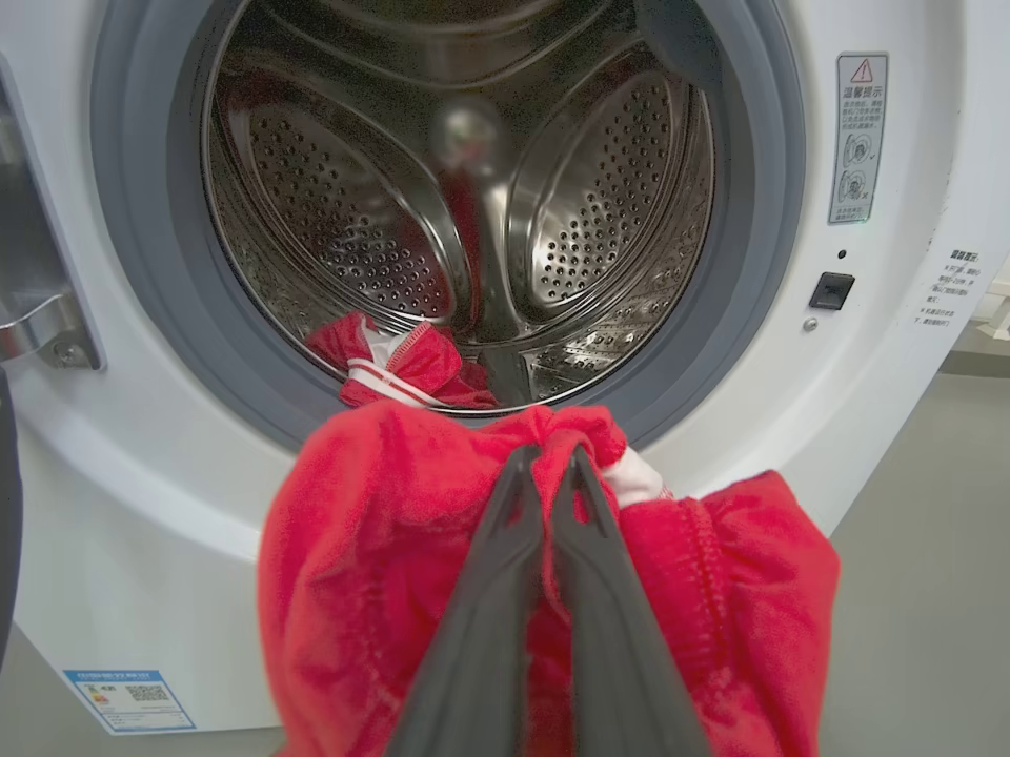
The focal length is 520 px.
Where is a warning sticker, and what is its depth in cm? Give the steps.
Pixel: (859, 138)
Edge pixels: (853, 223), (863, 53)
Apparent span = sqrt((863 - 853)^2 + (223 - 53)^2) = 170 px
True span ≈ 8.1 cm
Depth = focal length * true span / apparent span = 520 * 8.1 / 170 = 24.8 cm
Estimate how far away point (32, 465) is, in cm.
24.6
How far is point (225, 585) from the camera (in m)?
0.316
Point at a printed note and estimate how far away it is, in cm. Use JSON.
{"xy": [946, 287], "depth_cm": 28.4}
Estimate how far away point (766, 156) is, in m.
0.242
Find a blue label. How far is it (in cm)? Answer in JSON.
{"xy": [128, 699], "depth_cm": 37.4}
